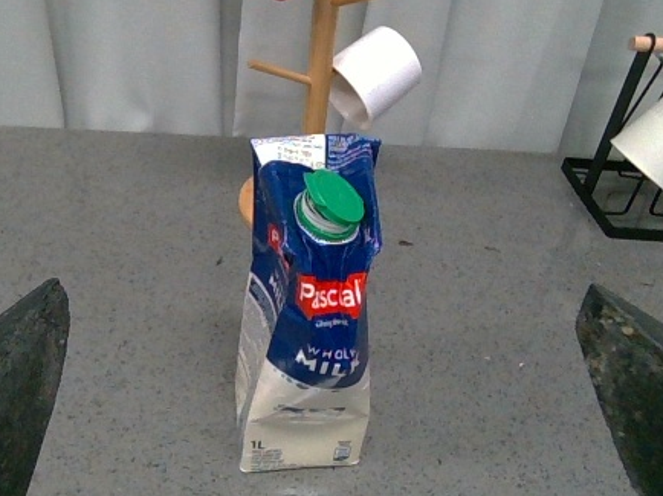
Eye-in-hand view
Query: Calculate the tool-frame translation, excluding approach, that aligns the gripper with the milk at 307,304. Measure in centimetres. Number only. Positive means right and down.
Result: 1.0, 11.4
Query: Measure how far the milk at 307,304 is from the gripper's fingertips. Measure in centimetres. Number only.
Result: 17.6
